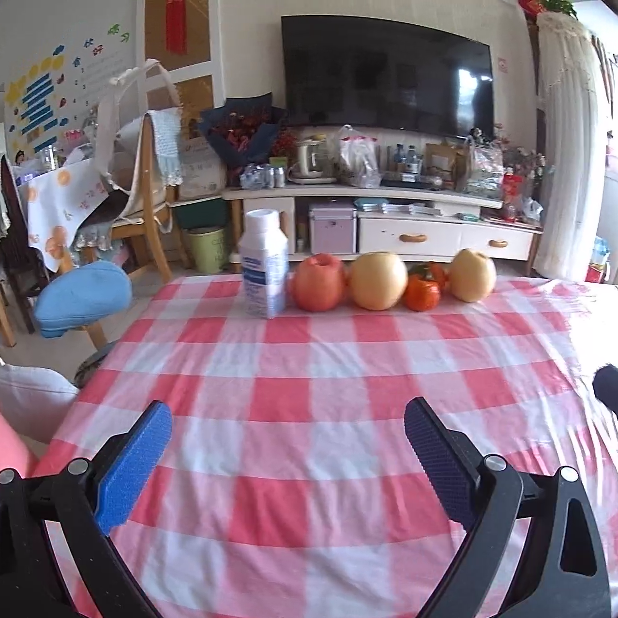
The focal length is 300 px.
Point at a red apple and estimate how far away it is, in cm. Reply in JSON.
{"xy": [318, 283], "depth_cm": 37.1}
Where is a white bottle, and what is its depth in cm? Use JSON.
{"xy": [264, 266], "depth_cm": 35.2}
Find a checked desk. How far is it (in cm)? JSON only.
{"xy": [288, 387], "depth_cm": 29.0}
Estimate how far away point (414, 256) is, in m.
1.412
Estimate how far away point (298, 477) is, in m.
0.207
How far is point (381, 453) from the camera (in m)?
0.219
